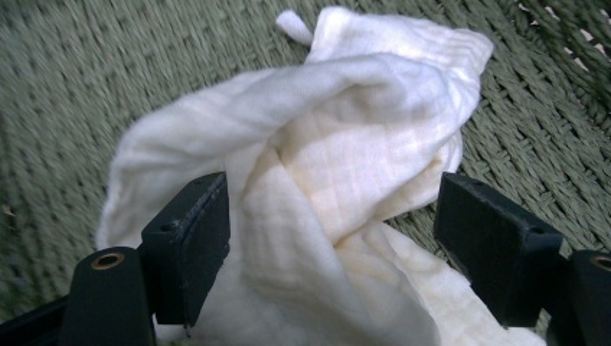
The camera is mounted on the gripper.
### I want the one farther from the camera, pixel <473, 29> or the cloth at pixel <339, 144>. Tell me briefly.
Looks like pixel <473, 29>.

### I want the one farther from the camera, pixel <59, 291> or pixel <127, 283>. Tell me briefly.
Looks like pixel <59, 291>.

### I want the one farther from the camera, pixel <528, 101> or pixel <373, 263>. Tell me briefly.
Looks like pixel <528, 101>.

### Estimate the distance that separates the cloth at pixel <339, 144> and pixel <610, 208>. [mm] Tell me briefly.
123 millimeters or so.

